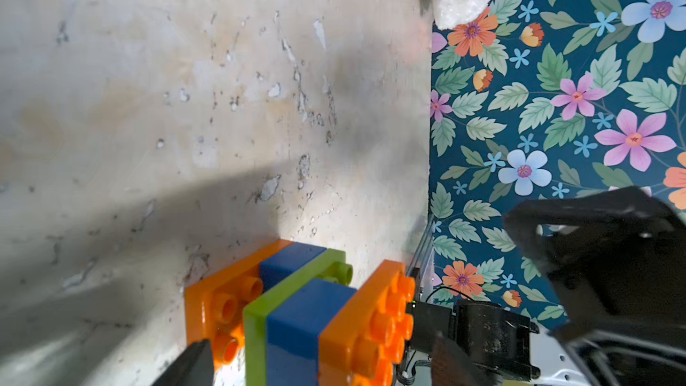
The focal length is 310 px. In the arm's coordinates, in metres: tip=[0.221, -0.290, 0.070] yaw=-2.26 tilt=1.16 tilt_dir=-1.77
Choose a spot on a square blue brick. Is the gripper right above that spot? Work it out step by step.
Square blue brick: at (300, 319)
Going straight down, the gripper lands at: (326, 356)
Error right in the image ≈ 0.001 m
Error up in the image ≈ 0.008 m
Image right, in the arm's axes = (cos(yaw), sin(yaw)) = (cos(-2.26), sin(-2.26)) = (-0.636, -0.772)
Image up, in the arm's axes = (-sin(yaw), cos(yaw)) = (0.772, -0.636)
Move = error right * image right + error up * image up = 0.001 * (-0.636, -0.772) + 0.008 * (0.772, -0.636) = (0.006, -0.006) m
Goal = tip + move = (0.221, -0.290) + (0.006, -0.006) = (0.227, -0.296) m
Length of the move = sqrt(0.006^2 + (-0.006)^2) = 0.008 m
Lined up (within 0.02 m)? 0.008 < 0.02, so yes
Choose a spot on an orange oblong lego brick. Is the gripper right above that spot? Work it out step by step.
Orange oblong lego brick: at (372, 315)
Going straight down, the gripper lands at: (326, 356)
Error right in the image ≈ 0.018 m
Error up in the image ≈ 0.007 m
Image right, in the arm's axes = (cos(yaw), sin(yaw)) = (cos(-2.26), sin(-2.26)) = (-0.636, -0.772)
Image up, in the arm's axes = (-sin(yaw), cos(yaw)) = (0.772, -0.636)
Move = error right * image right + error up * image up = 0.018 * (-0.636, -0.772) + 0.007 * (0.772, -0.636) = (-0.006, -0.018) m
Goal = tip + move = (0.221, -0.290) + (-0.006, -0.018) = (0.215, -0.308) m
Length of the move = sqrt((-0.006)^2 + (-0.018)^2) = 0.019 m
Lined up (within 0.02 m)? 0.019 < 0.02, so yes
